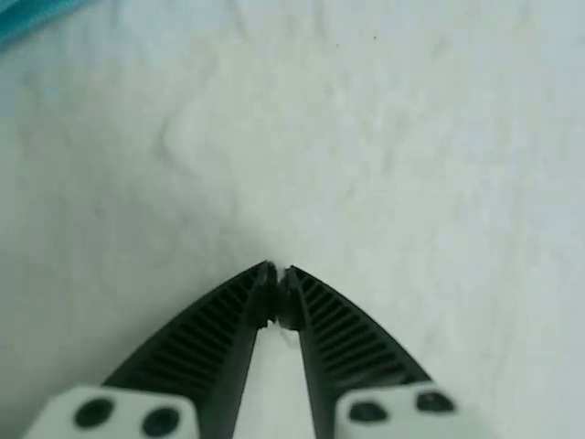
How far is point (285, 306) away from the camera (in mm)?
123

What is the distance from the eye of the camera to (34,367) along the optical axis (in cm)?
12.7

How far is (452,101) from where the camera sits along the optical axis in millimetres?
148

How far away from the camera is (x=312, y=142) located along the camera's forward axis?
0.14 metres

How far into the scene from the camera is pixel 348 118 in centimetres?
14.2

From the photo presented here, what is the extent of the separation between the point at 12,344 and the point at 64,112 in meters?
0.07

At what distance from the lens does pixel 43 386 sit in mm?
127

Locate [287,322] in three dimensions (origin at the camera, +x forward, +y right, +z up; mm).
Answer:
(123, -4, -31)

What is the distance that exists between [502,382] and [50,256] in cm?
15.5

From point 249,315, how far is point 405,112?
0.294 feet

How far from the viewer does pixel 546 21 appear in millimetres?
156

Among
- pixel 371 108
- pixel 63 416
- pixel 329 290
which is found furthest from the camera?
pixel 371 108

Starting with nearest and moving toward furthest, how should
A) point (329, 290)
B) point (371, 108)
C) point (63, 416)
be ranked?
point (63, 416) < point (329, 290) < point (371, 108)

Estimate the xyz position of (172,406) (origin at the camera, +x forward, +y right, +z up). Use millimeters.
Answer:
(74, -23, -34)

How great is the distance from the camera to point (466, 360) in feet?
0.46

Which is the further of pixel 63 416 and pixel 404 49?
pixel 404 49

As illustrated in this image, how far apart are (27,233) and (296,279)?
86 millimetres

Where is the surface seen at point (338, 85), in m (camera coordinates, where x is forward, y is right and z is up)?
(0.142, 0.013, 0.046)

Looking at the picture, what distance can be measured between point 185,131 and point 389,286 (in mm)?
86

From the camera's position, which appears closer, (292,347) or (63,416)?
(63,416)

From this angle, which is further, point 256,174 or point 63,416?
point 256,174

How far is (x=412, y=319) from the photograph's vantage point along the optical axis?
0.14 metres

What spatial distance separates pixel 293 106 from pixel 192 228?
0.05 meters
